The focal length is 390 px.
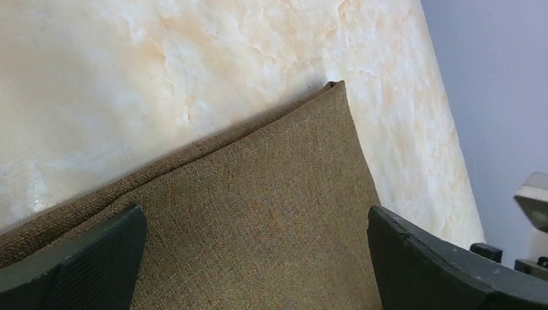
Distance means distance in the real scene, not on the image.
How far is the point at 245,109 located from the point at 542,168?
1.837 feet

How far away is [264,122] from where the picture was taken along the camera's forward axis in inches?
8.75

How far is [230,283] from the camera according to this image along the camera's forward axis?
7.22 inches

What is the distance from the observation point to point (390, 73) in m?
0.386

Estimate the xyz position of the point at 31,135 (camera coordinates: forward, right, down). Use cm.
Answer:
(12.4, -8.1, -0.6)

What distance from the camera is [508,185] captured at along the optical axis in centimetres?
62.3

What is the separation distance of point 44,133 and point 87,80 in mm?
27

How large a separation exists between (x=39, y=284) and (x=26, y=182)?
0.059 m

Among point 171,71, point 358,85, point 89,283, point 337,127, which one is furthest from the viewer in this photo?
point 358,85

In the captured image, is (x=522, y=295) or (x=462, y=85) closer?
(x=522, y=295)

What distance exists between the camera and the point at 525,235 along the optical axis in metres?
0.648

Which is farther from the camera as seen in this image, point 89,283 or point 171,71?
point 171,71

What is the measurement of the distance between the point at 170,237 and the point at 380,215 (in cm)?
8.6

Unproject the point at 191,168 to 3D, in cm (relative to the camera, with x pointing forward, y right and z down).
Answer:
(17.5, -3.8, 0.6)

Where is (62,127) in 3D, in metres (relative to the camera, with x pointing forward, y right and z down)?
(0.133, -0.075, -0.010)

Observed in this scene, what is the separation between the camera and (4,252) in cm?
11.2

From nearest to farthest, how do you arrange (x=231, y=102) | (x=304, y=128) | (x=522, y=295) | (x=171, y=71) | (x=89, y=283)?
(x=522, y=295) < (x=89, y=283) < (x=171, y=71) < (x=231, y=102) < (x=304, y=128)

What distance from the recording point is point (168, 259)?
159 millimetres

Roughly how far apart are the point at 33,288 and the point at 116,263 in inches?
1.76

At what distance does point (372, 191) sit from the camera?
317 mm

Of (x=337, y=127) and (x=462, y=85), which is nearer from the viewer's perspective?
(x=337, y=127)

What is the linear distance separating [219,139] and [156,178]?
1.69 inches

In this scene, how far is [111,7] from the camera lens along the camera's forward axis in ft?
0.508
